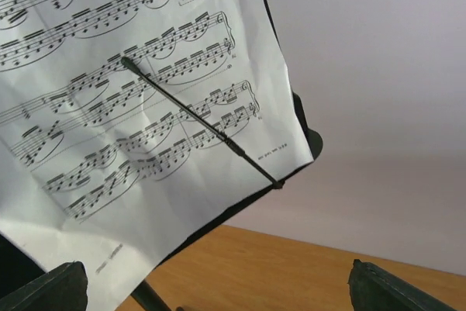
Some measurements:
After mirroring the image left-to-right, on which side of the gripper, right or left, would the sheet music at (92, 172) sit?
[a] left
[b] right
b
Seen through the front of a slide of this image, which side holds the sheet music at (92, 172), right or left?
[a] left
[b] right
a
